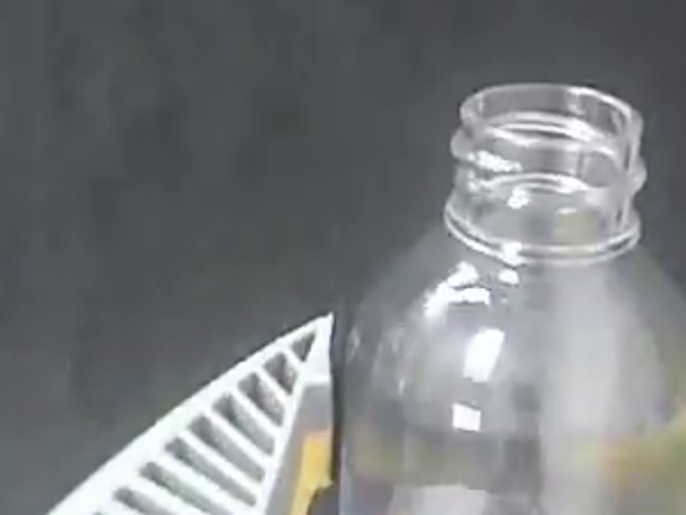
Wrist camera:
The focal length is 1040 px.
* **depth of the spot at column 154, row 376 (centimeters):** 24.5
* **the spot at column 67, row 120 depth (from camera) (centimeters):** 25.4
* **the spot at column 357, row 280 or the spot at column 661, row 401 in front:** spot at column 661, row 401
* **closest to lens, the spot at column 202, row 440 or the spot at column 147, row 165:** spot at column 202, row 440
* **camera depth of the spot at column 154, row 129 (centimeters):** 24.7
